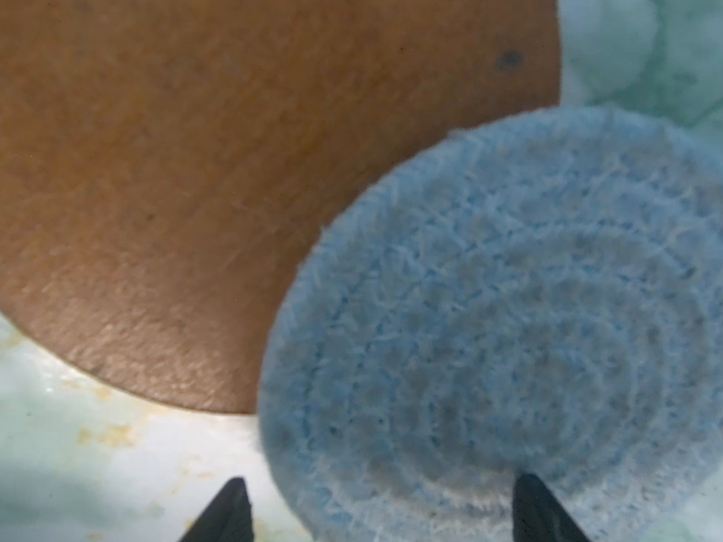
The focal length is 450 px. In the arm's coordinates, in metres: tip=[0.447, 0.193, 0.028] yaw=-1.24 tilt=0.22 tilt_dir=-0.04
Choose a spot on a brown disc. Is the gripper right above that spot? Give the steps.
Brown disc: at (171, 39)
Going straight down, the gripper lands at: (371, 503)
Gap right in the image: about -0.032 m
Gap up in the image: about 0.085 m
Image right, in the arm's axes = (cos(yaw), sin(yaw)) = (cos(-1.24), sin(-1.24)) = (0.325, -0.946)
Image up, in the arm's axes = (-sin(yaw), cos(yaw)) = (0.946, 0.325)
Move = gap right * image right + gap up * image up = -0.032 * (0.325, -0.946) + 0.085 * (0.946, 0.325) = (0.070, 0.058) m
Goal = tip + move = (0.447, 0.193) + (0.070, 0.058) = (0.517, 0.251) m
Length of the move = sqrt(0.070^2 + 0.058^2) = 0.091 m
Lined up (within 0.02 m)? 0.091 >= 0.02, so no
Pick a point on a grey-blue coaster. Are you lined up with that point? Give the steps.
Grey-blue coaster: at (527, 314)
Going straight down, the gripper lands at: (371, 503)
Gap right in the image: about 0.029 m
Gap up in the image: about 0.041 m
Image right, in the arm's axes = (cos(yaw), sin(yaw)) = (cos(-1.24), sin(-1.24)) = (0.325, -0.946)
Image up, in the arm's axes = (-sin(yaw), cos(yaw)) = (0.946, 0.325)
Move = gap right * image right + gap up * image up = 0.029 * (0.325, -0.946) + 0.041 * (0.946, 0.325) = (0.048, -0.014) m
Goal = tip + move = (0.447, 0.193) + (0.048, -0.014) = (0.495, 0.179) m
Length of the move = sqrt(0.048^2 + (-0.014)^2) = 0.050 m
Lined up (within 0.02 m)? 0.050 >= 0.02, so no
